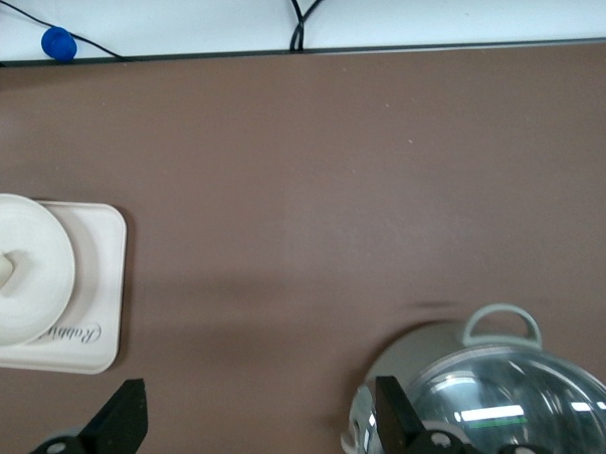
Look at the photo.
<question>Give the lateral move that would center the gripper on the pot located at column 485, row 402.
1) 24 centimeters to the left
2) 24 centimeters to the right</question>
<answer>2</answer>
<question>How far is the pot located at column 485, row 402 in front of your fingers, counting only the gripper's forward direction?
1) 25 centimeters
2) 44 centimeters
3) 77 centimeters</question>
<answer>1</answer>
<question>how far up or down should you move the gripper, in its own frame, to line up on the pot located at column 485, row 402?
1) 15 centimeters down
2) 15 centimeters up</question>
<answer>1</answer>
